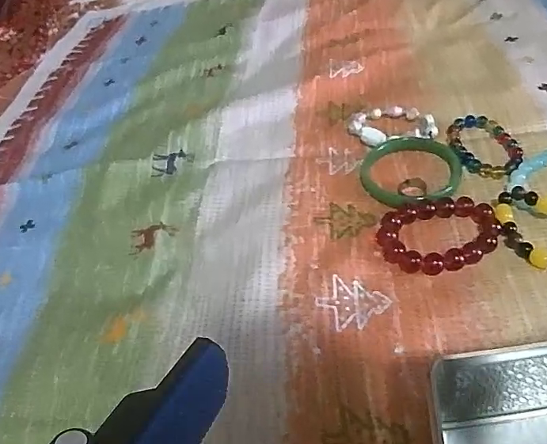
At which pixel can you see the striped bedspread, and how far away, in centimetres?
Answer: [178, 241], 33 centimetres
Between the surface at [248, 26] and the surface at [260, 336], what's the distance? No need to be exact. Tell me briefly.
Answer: Straight line: 43 centimetres.
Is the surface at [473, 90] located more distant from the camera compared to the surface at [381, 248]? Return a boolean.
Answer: True
